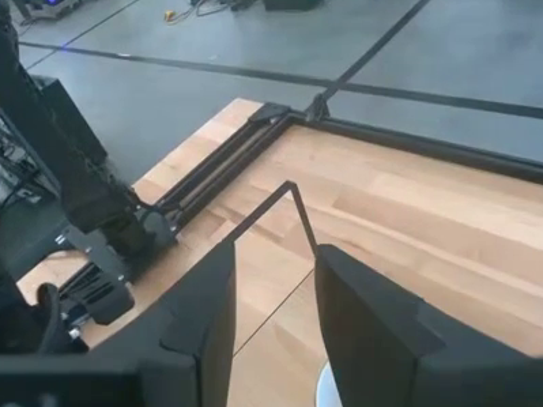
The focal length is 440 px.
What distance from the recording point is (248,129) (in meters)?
0.854

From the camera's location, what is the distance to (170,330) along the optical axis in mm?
63

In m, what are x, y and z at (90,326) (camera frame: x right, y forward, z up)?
(-0.260, 0.628, -0.175)

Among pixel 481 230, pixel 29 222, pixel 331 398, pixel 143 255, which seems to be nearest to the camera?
pixel 331 398

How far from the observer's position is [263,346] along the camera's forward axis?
1.589 ft

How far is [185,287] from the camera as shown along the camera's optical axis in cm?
7.7

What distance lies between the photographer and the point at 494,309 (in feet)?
1.535

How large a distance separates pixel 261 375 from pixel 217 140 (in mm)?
524

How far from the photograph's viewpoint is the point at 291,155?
0.749m

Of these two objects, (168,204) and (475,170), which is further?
(168,204)

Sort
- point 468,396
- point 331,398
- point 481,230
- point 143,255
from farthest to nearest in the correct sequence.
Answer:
point 143,255 > point 481,230 > point 331,398 > point 468,396

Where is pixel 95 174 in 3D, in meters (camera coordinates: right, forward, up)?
(-0.224, 0.554, 0.036)

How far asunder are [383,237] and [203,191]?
33.0cm

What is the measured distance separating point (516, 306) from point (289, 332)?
0.758 ft

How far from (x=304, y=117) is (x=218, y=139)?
0.177m

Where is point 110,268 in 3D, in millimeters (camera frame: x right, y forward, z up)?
(-249, 680, -101)

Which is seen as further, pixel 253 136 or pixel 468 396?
pixel 253 136

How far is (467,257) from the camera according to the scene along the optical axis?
20.44 inches

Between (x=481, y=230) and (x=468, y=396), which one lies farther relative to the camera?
(x=481, y=230)

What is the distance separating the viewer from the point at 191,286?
0.256 ft

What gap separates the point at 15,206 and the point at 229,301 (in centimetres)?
287.9

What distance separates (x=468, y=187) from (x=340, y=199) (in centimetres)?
16.6

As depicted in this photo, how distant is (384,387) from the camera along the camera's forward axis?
0.236 ft
